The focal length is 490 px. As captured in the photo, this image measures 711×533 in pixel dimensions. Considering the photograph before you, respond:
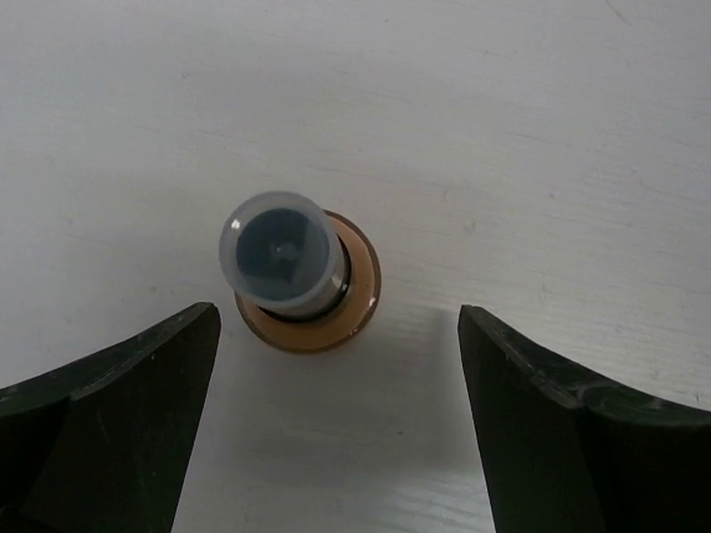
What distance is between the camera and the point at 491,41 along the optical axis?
18.5 cm

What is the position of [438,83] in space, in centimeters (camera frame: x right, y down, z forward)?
(3.1, -6.9, 18.3)

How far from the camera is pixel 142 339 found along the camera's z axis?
11.1 centimetres

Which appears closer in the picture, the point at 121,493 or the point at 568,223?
the point at 121,493

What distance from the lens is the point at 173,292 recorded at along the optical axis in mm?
173

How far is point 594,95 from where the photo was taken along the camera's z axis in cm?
18.1

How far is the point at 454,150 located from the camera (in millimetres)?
179

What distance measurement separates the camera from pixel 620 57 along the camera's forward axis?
0.183 m

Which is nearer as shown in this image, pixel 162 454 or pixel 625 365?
pixel 162 454

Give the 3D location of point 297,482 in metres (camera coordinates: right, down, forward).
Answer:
(-0.019, 0.072, 0.163)

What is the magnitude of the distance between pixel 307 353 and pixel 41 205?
114 mm

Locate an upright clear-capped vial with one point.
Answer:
(300, 268)

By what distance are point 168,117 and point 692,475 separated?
0.187m

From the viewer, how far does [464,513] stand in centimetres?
16.0

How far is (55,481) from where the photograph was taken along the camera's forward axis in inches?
2.80

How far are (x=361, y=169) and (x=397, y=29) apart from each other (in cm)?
5.9

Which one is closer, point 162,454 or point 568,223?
point 162,454

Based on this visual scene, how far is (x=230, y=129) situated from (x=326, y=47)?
49mm
